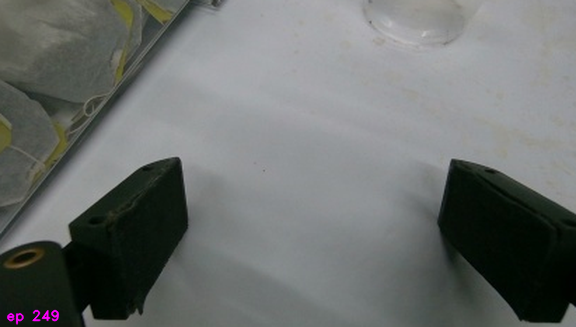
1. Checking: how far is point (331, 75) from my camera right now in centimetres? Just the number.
13.0
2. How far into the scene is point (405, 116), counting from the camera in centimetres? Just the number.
12.1
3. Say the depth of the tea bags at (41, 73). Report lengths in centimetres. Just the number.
8.9
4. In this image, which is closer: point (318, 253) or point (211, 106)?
point (318, 253)
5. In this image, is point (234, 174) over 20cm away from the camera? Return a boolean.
false
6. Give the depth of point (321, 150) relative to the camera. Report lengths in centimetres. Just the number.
11.4
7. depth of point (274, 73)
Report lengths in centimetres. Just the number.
13.0
